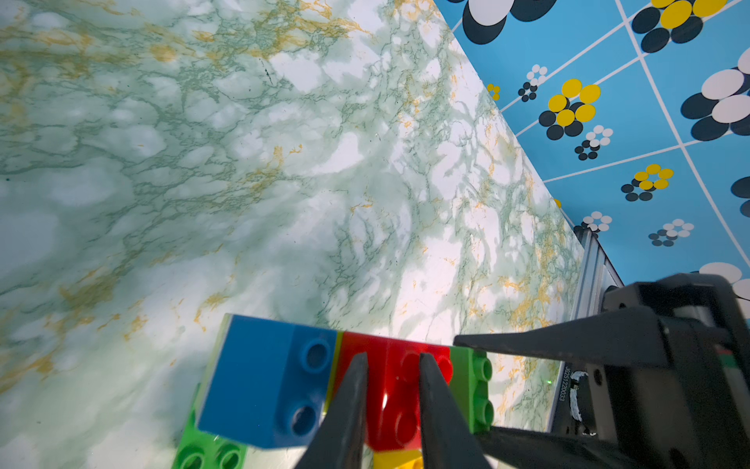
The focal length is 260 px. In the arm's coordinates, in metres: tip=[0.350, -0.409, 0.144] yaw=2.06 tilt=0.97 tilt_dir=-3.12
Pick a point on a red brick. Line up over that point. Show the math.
Red brick: at (395, 390)
Where the gripper would land: (386, 369)
Gap right in the picture ~ 0.003 m
Gap up in the picture ~ -0.006 m
Picture right, in the arm's axes = (cos(yaw), sin(yaw)) = (cos(2.06), sin(2.06)) = (-0.470, 0.883)
Picture up, in the arm's axes = (-sin(yaw), cos(yaw)) = (-0.883, -0.470)
Move = gap right * picture right + gap up * picture up = 0.003 * (-0.470, 0.883) + (-0.006) * (-0.883, -0.470) = (0.004, 0.005) m
Target = tip + move = (0.350, -0.409) + (0.004, 0.005) = (0.354, -0.404) m
Distance to move = sqrt(0.004**2 + 0.005**2) = 0.006 m
Lined up before the move (within 0.02 m)? 0.006 < 0.02, so yes
